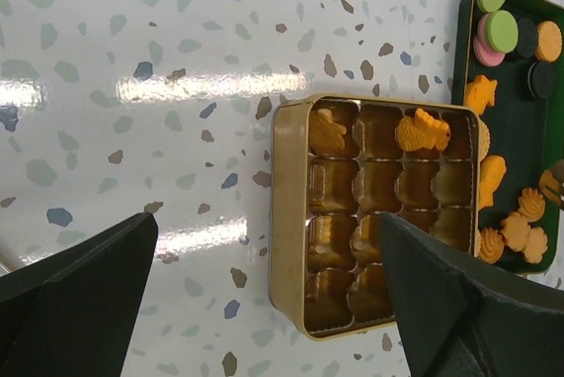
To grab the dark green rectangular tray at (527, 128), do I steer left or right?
Right

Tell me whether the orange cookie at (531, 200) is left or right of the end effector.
Right

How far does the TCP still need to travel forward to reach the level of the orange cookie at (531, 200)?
Approx. 17.7cm

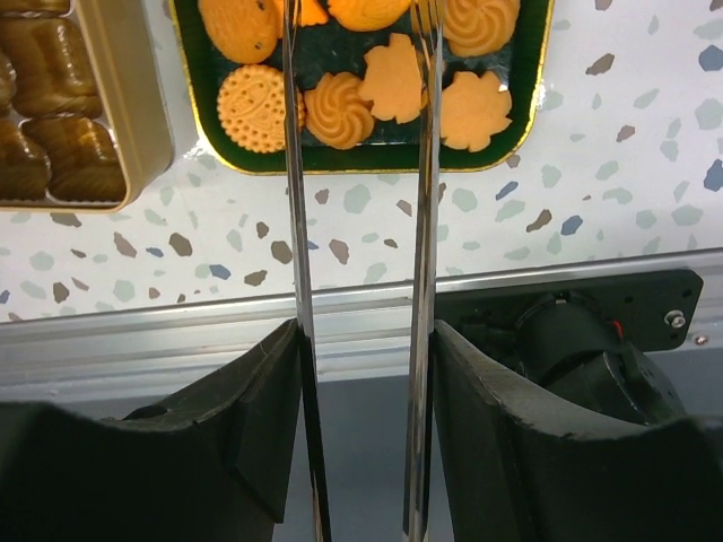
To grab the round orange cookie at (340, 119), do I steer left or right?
Left

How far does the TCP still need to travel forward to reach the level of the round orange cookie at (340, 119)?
Approx. 14.0cm

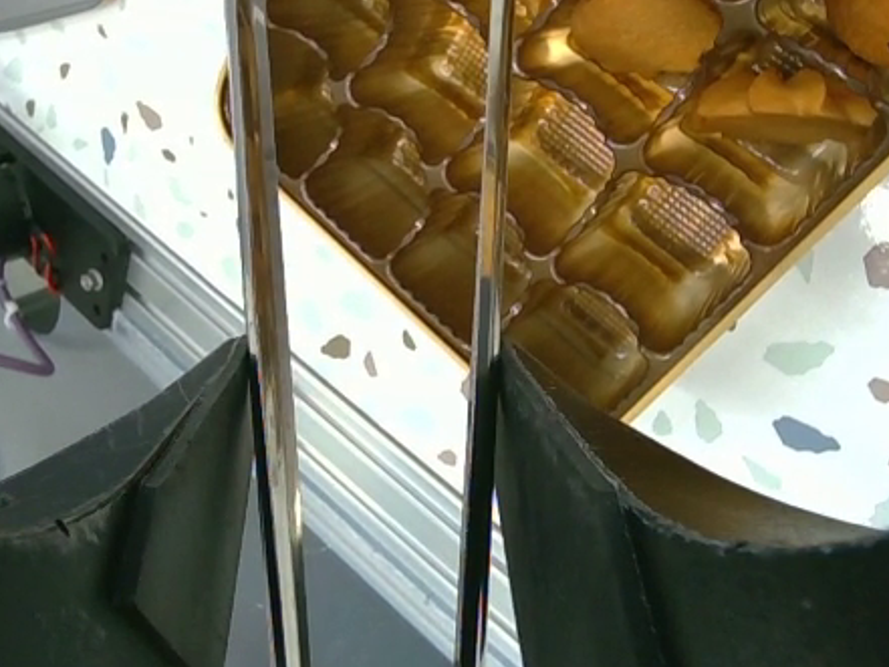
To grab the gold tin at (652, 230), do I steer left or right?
Right

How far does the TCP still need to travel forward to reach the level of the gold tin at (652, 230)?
Approx. 8.9cm

